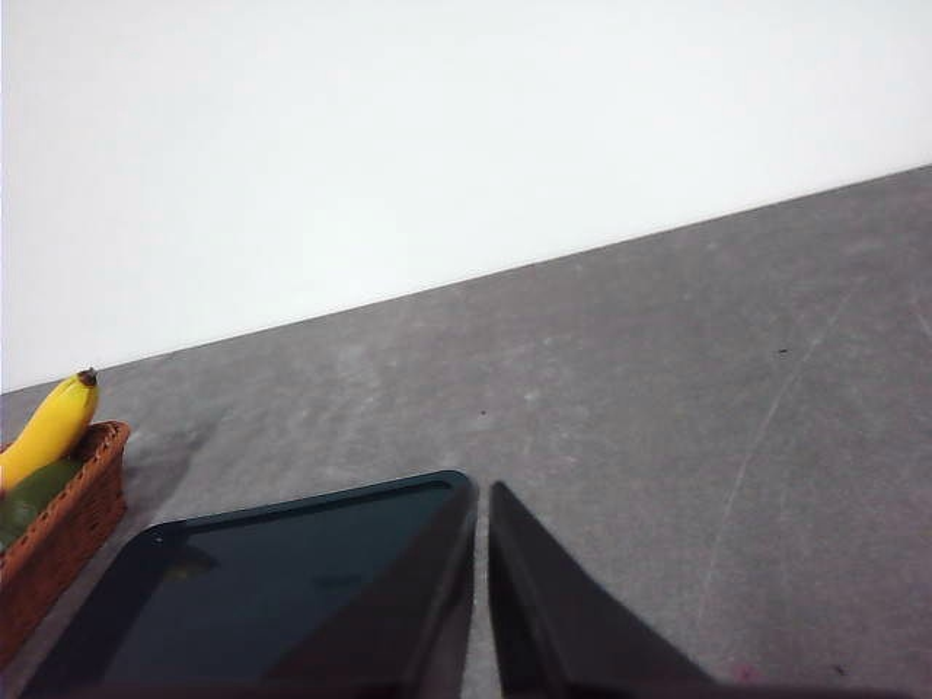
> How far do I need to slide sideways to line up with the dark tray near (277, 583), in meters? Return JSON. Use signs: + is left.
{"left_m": 0.12}
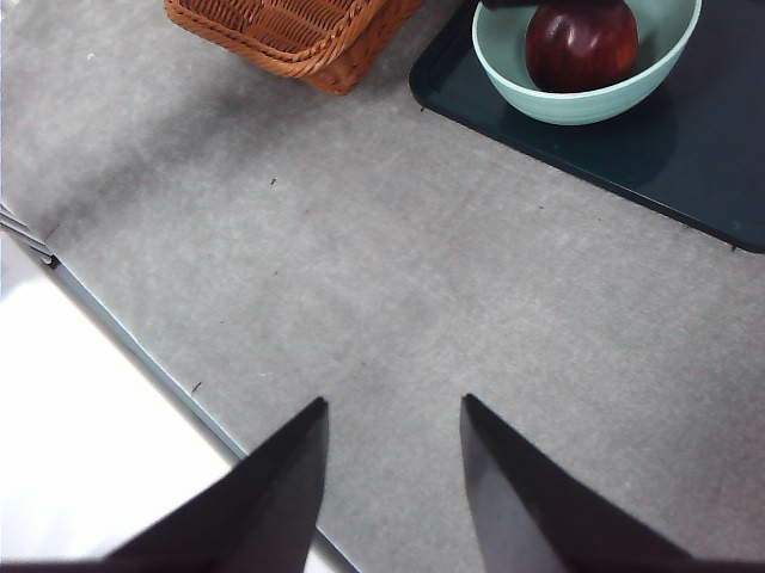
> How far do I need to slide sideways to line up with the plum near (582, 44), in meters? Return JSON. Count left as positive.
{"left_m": -0.10}
